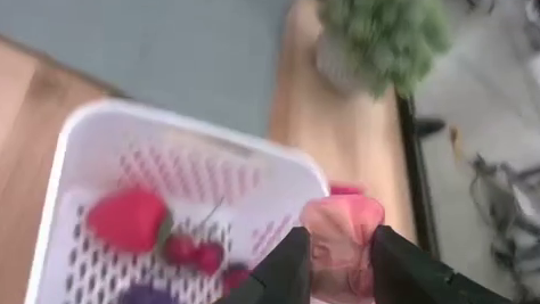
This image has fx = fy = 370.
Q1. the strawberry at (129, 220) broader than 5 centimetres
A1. No

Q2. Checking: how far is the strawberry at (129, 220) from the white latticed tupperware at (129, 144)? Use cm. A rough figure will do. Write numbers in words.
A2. Four centimetres

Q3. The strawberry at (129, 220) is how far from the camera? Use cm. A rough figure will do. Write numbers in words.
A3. Twenty centimetres

